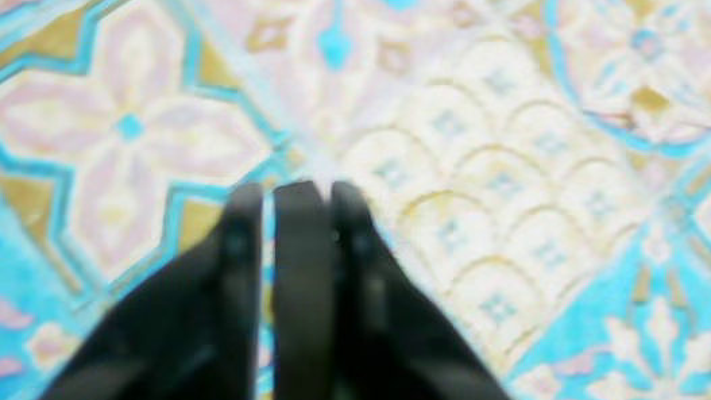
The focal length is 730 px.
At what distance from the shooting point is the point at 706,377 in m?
0.26

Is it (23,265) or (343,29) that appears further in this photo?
(343,29)

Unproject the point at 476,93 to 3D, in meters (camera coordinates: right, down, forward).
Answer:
(0.041, -0.036, 0.262)

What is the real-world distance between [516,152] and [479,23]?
1.93 inches

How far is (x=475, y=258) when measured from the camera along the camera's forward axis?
24.0 cm

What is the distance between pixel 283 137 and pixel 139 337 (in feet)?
0.51

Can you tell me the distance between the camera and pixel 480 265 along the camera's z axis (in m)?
0.24

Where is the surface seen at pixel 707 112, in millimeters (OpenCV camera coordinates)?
(131, -31, 292)

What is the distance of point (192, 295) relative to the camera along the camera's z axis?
0.09 metres

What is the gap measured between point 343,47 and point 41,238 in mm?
115

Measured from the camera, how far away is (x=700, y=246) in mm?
271

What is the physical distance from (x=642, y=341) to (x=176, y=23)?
0.18 meters

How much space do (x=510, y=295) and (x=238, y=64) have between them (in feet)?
0.38

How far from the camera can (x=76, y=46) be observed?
0.22 meters

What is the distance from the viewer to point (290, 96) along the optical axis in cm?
23.8

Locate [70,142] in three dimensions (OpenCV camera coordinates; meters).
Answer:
(-0.083, -0.016, 0.210)

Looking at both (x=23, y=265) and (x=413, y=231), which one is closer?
(x=23, y=265)

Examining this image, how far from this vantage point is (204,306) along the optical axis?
0.292ft

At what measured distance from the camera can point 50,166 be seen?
0.673 feet

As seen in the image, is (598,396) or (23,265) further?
(598,396)

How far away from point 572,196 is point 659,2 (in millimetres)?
96
